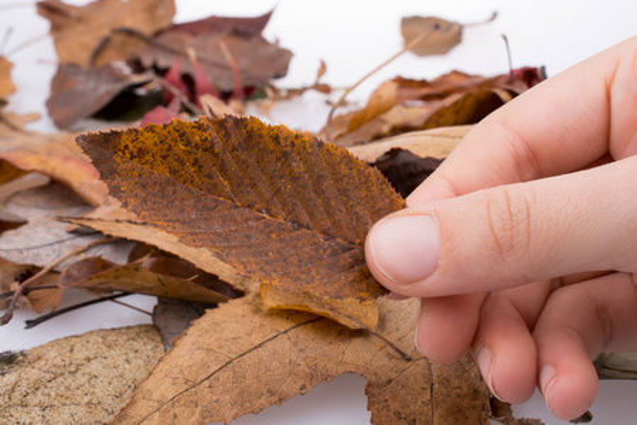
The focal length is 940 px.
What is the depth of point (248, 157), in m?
0.170
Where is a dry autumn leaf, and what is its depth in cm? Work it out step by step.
Location: (256, 204)
Opposite edges: (81, 136), (381, 289)
Size in pixels = √((381 - 81)² + (289 - 136)²) = 337 px
Physical size ≈ 6.2 cm
Distance from the camera = focal length · physical size / size in pixels = 940 · 6.2 / 337 = 17.3 cm
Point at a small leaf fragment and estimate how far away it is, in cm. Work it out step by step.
Location: (435, 38)
Opposite edges: (401, 30), (462, 38)
Size in pixels = √((462 - 401)² + (38 - 30)²) = 62 px
Physical size ≈ 2.5 cm
Distance from the camera = focal length · physical size / size in pixels = 940 · 2.5 / 62 = 37.9 cm
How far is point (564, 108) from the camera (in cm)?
21.0
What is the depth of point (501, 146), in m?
0.209
